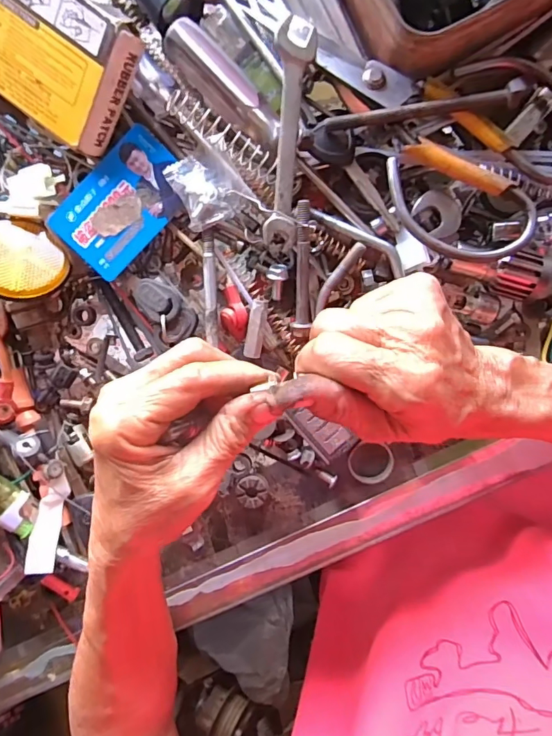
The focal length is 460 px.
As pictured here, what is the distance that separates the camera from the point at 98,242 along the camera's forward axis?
29.2 cm

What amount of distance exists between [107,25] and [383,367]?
0.766ft

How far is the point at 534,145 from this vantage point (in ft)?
0.935

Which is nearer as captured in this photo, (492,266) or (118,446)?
(118,446)

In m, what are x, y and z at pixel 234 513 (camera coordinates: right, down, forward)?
(-0.029, 0.102, 0.322)

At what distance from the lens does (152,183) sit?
11.31 inches

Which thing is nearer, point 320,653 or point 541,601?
point 541,601

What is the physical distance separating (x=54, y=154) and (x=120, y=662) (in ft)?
1.069

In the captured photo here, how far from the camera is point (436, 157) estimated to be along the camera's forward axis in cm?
25.9

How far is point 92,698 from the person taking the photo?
27.8 cm

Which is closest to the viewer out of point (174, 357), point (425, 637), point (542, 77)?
point (174, 357)

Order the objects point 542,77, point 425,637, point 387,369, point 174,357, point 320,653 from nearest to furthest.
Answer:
point 387,369 < point 174,357 < point 542,77 < point 425,637 < point 320,653

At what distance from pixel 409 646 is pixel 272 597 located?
2.500ft

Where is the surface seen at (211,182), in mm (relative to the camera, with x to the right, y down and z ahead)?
(-40, -117, 287)

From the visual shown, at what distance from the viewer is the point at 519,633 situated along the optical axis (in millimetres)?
271

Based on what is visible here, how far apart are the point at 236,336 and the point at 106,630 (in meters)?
0.188

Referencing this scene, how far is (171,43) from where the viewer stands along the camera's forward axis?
10.50 inches

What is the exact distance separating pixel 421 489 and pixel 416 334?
16.3 cm

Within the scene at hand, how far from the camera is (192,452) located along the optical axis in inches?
8.61

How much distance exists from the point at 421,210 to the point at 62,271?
231mm

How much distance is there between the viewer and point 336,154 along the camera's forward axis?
0.272m

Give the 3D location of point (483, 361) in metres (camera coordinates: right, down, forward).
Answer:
(0.112, -0.004, 0.248)

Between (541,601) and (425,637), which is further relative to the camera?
(425,637)
